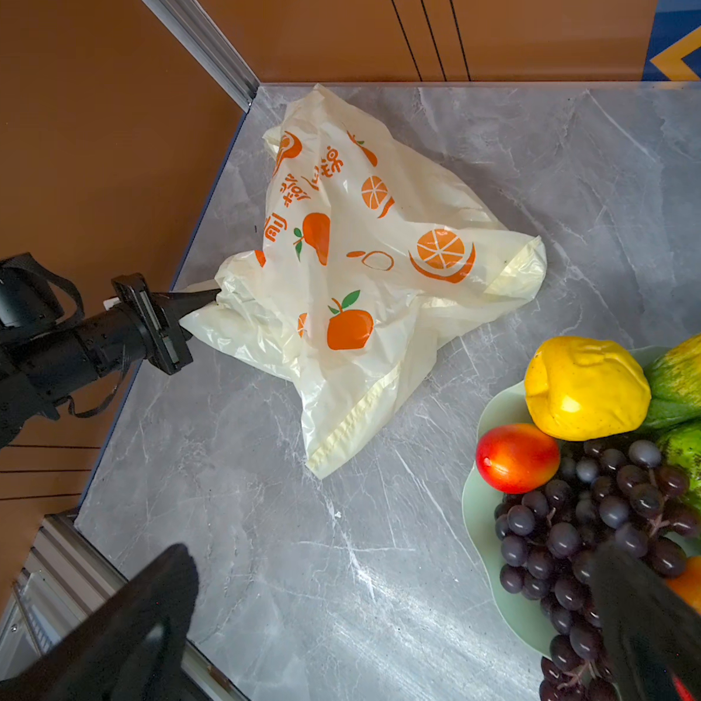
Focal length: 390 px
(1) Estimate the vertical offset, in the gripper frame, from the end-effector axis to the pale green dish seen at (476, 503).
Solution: Go 168 millimeters down.
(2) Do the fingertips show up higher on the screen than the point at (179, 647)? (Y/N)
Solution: Y.
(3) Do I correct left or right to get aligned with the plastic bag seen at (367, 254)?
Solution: Left, I think.
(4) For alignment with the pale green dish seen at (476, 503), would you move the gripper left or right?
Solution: Right, I think.
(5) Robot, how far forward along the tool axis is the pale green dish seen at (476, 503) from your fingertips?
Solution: That'd be 168 millimeters.
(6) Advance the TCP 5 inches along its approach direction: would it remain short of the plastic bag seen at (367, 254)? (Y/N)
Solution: Y.
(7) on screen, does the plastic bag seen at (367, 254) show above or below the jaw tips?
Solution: In the picture, the plastic bag seen at (367, 254) is above the jaw tips.
